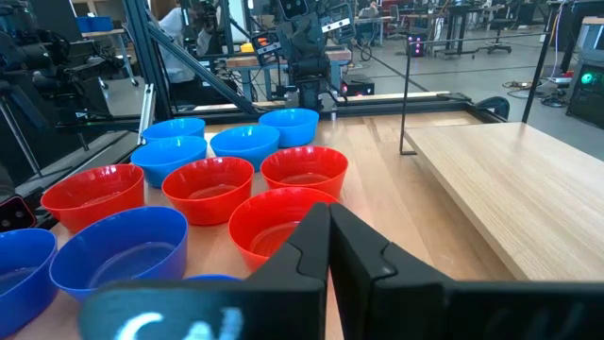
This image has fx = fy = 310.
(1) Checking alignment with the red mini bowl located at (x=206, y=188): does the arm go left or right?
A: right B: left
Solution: B: left
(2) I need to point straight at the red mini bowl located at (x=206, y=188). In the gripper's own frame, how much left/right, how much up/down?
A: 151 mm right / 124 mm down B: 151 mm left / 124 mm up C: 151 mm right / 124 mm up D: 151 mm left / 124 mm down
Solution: D: 151 mm left / 124 mm down
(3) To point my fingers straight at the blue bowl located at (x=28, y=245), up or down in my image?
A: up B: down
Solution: B: down
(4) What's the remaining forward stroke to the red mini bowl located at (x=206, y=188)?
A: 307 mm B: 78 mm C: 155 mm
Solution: A: 307 mm
